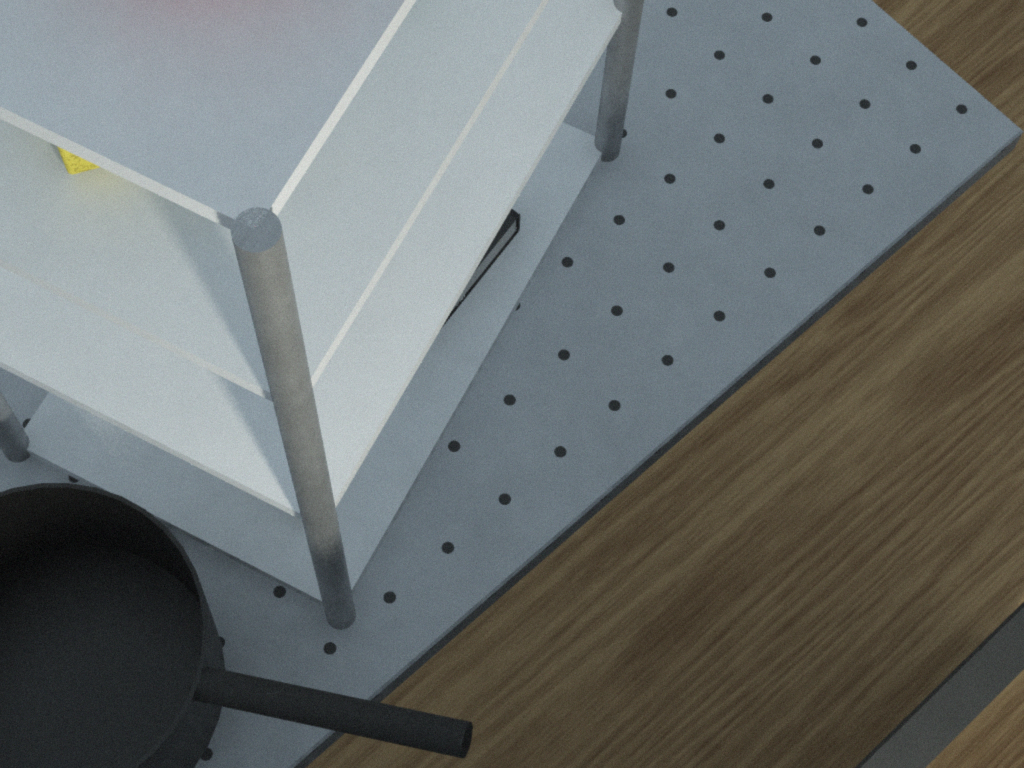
Which has the lower depth value, the point at 476,521 or the point at 239,14?
A. the point at 476,521 B. the point at 239,14
Answer:
B.
How far is the point at 343,38 away from the point at 581,405?
A. 1.9 feet B. 3.4 feet
Answer:
A.
Along the viewing direction, how far away is the point at 581,405?
A. 27.7 feet B. 4.2 feet C. 7.9 feet D. 14.8 feet
Answer:
B.
